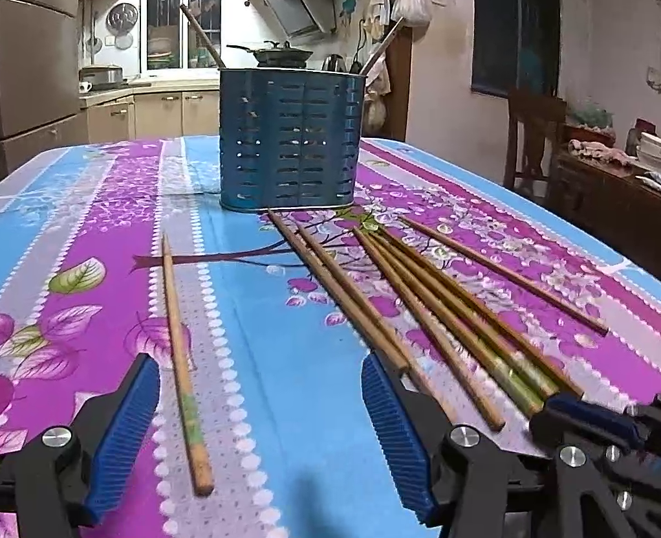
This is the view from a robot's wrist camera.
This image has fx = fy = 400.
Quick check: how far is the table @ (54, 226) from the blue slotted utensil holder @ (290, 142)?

245 millimeters.

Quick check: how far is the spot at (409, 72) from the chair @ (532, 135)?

838 millimeters.

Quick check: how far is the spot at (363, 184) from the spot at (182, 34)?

3489 millimeters.

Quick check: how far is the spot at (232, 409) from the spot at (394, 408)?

99 millimeters.

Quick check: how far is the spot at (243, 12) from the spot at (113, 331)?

3685 millimeters.

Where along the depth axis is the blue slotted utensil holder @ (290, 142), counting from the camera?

367 millimeters.

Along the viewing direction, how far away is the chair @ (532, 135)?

1868 millimeters.

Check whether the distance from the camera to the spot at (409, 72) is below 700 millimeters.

No.

